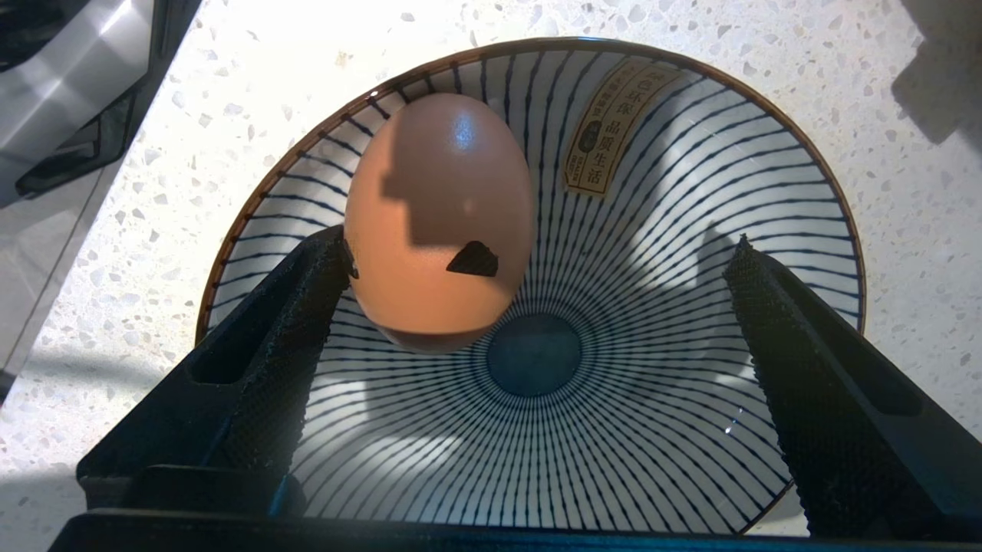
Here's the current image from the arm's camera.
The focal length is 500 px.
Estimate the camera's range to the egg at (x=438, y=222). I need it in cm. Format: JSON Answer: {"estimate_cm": 9.5}
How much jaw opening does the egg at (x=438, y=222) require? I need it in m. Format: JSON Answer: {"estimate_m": 0.040}
